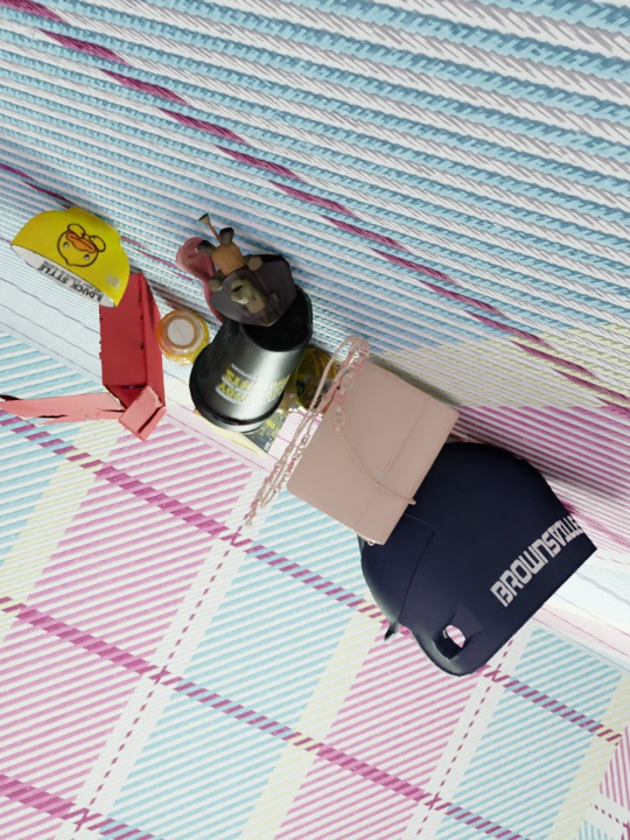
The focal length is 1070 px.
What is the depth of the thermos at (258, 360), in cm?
101.1
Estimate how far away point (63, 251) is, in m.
1.04
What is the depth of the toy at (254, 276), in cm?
86.7
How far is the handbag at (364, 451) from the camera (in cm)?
100.1
